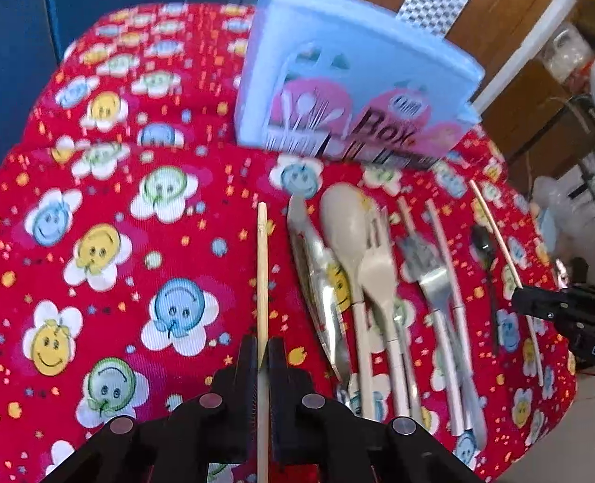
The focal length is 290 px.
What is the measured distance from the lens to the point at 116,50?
0.21 m

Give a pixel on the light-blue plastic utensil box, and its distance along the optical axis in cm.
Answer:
[318, 79], 15.0 cm

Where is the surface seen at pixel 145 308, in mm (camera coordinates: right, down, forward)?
(-75, 33, 127)

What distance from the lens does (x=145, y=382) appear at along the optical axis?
4.37 inches

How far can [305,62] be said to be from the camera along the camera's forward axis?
0.460 ft

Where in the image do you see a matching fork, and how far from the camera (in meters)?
[381,276], 0.167 meters

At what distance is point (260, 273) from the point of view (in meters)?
0.15

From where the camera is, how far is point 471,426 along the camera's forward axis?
0.14 m

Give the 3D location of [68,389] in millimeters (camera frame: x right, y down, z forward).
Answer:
(-110, 70, 93)

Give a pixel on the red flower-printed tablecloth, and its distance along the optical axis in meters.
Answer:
(93, 238), 0.131 meters

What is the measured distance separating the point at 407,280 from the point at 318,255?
0.07 m

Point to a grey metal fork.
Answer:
[436,280]

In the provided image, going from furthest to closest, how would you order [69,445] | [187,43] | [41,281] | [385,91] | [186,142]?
[187,43] → [186,142] → [385,91] → [41,281] → [69,445]

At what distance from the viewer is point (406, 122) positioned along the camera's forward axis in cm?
18.8

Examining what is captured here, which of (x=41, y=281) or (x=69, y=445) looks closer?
(x=69, y=445)

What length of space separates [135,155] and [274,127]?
0.308 feet

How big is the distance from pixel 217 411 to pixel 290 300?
89 mm

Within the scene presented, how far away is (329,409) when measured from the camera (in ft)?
0.23

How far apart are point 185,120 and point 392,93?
0.516 feet

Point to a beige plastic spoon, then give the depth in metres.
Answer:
(346,233), 0.169 metres

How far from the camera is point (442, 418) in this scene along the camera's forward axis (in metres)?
0.14

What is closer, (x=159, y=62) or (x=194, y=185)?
(x=194, y=185)
